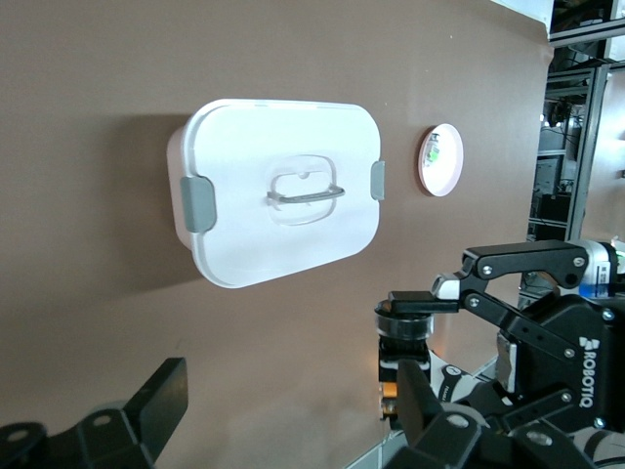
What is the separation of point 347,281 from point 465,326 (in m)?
0.613

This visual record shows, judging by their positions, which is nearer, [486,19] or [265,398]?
[265,398]

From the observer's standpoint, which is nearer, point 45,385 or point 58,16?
point 58,16

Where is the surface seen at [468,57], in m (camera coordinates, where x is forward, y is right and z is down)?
(1.000, 0.406, -0.483)

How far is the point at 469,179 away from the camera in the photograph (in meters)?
1.110

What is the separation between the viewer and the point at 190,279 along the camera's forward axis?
0.617 meters

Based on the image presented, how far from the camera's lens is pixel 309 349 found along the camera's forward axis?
2.678 feet

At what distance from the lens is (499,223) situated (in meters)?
1.289

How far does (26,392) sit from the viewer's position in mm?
497

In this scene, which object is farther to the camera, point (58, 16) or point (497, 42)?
point (497, 42)

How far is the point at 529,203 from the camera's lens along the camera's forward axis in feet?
4.664

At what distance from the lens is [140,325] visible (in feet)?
1.891

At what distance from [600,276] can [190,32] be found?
578 mm

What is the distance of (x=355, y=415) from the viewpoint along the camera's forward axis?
965 millimetres

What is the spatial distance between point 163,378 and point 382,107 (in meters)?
0.796

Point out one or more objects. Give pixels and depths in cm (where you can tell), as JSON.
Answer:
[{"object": "switch", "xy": [403, 354]}, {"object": "box", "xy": [283, 201], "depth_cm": 50.0}]

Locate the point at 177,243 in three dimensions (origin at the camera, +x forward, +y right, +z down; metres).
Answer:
(0.590, -0.216, 0.008)

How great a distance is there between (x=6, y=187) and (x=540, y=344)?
55.9 cm
